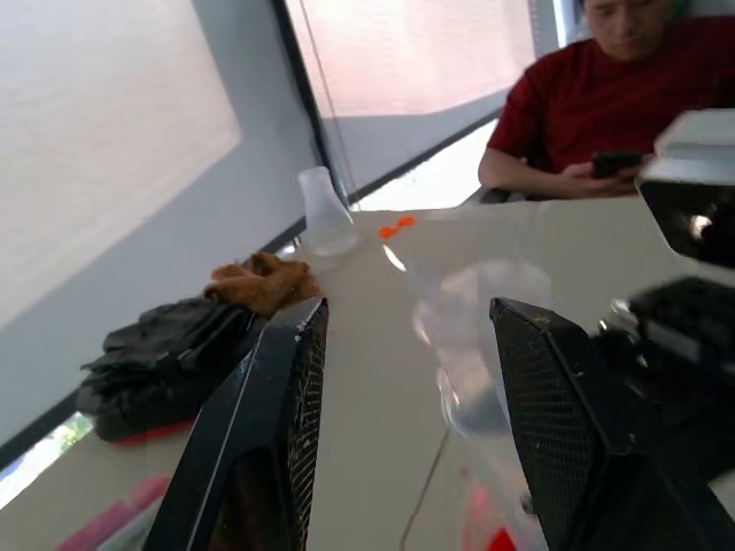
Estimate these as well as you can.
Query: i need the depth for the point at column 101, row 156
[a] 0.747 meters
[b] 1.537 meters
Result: a
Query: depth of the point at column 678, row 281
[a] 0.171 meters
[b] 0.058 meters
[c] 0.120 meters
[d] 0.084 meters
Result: a
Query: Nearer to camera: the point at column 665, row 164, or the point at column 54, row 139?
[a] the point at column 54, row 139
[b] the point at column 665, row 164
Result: b
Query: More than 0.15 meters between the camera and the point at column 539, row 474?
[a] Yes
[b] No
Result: b
